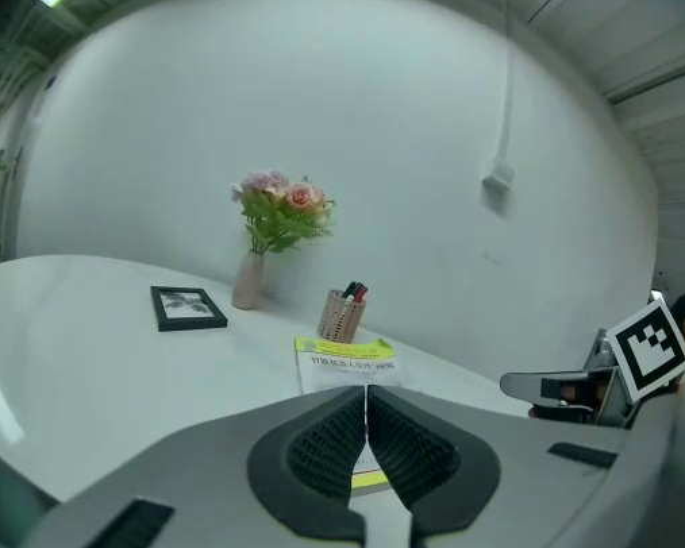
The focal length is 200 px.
Compute the depth of point column 299, row 327 in camera coordinates. Report lengths in centimeters.
Answer: About 43.9 centimetres
What depth does the camera see the book at column 346, row 362 at in centimeters?
Answer: About 32.0 centimetres
Judging from the image, how far is the book at column 346, row 362 from point column 377, row 154 in centimeters?
Answer: About 53.5 centimetres
When you look at this photo, can you tell me which of the two, point column 414, row 330 or point column 335, row 459, is positioned farther away from the camera that took it?
Answer: Point column 414, row 330
